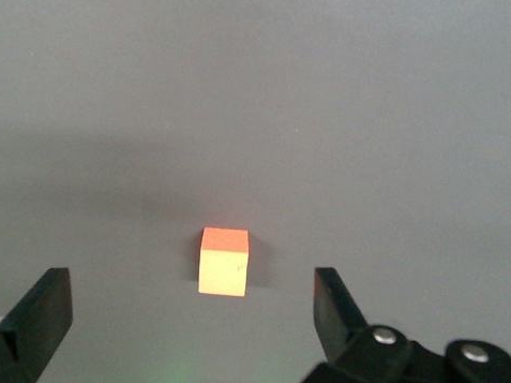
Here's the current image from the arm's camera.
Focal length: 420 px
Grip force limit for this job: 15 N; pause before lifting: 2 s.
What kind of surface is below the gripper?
It is a plain, smooth-looking grey surface.

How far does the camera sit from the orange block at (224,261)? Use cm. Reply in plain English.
51.9 centimeters or so.

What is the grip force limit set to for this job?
The grip force limit is set to 15 N.

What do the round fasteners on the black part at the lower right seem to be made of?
They look like shiny, silver-coloured metal.

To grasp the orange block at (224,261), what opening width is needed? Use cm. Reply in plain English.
6.0 centimeters or so.

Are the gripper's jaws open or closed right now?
The jaws are open, with a wide gap between them.

